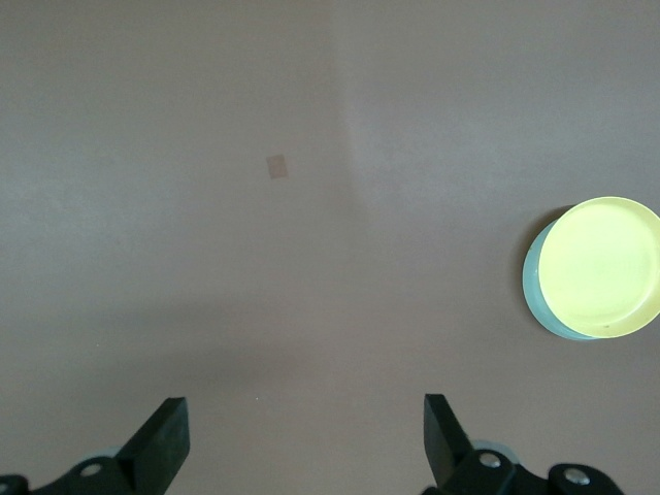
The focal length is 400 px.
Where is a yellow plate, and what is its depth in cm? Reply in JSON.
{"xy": [599, 262], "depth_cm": 53.5}
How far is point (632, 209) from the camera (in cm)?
51.2
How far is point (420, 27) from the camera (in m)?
0.525
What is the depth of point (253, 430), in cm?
55.1
